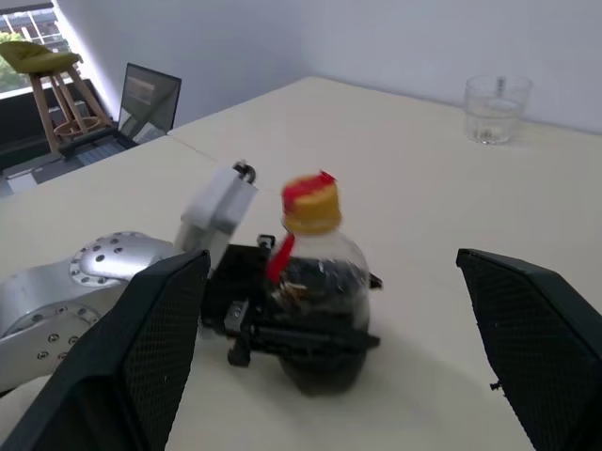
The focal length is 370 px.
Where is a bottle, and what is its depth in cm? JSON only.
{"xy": [318, 274], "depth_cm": 21.1}
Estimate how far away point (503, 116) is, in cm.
51.3
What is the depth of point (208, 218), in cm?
19.8
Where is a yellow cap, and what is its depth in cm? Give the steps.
Position in the image: (310, 196)
Edges: (306, 176), (314, 234)
Apparent size = √((314 - 306)² + (234 - 176)²) = 59 px
Physical size ≈ 3.1 cm
Depth = focal length · physical size / apparent size = 370 · 3.1 / 59 = 19.4 cm
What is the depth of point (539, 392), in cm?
7.0
